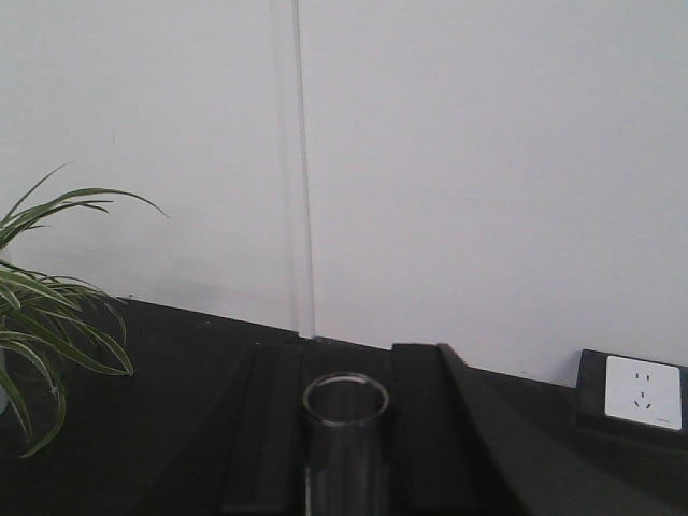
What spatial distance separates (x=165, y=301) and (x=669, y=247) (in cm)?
86.2

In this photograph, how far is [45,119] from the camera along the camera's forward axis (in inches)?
39.74

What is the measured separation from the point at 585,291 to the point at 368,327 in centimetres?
34.0

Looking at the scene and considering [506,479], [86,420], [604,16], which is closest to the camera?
[506,479]

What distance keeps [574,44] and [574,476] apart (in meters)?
0.677

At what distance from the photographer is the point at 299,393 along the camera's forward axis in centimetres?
9.9

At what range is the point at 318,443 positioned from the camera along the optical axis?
0.093m

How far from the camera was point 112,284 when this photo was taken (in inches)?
43.13

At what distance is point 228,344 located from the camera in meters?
0.920

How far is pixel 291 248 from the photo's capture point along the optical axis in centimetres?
89.6

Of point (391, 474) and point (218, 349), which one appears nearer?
point (391, 474)

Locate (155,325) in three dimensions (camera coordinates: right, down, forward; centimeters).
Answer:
(-35.3, 15.4, 99.2)

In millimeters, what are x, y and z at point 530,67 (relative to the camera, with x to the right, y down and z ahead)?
(232, -220, 667)

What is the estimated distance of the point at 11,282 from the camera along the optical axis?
24.95 inches

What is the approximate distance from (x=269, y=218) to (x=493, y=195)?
37.0 cm

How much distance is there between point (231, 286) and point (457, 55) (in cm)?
55.8

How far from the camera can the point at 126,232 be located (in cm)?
102.9

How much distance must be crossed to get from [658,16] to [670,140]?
0.466 feet

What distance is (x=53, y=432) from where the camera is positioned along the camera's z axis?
0.712 metres

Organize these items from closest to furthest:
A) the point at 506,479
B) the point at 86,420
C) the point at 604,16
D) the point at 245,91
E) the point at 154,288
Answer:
the point at 506,479
the point at 604,16
the point at 86,420
the point at 245,91
the point at 154,288

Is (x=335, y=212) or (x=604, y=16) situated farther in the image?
(x=335, y=212)

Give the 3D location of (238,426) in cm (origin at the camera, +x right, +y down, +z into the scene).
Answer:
(-1.8, 3.1, 9.0)

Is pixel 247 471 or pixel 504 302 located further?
pixel 504 302
